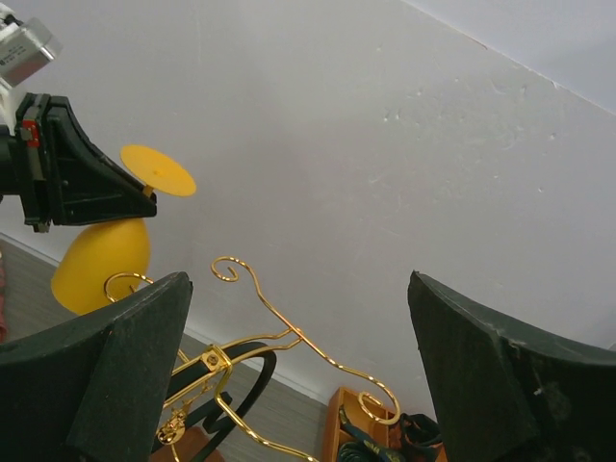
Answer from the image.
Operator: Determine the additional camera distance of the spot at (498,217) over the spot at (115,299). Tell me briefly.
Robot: By about 127 mm.
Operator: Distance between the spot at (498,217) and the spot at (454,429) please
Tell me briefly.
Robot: Roughly 455 mm in a straight line.
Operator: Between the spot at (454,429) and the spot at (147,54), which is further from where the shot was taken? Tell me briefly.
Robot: the spot at (147,54)
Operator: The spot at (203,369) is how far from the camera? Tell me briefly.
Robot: Maybe 269 mm.
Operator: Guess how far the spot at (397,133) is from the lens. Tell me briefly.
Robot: 482 mm from the camera.
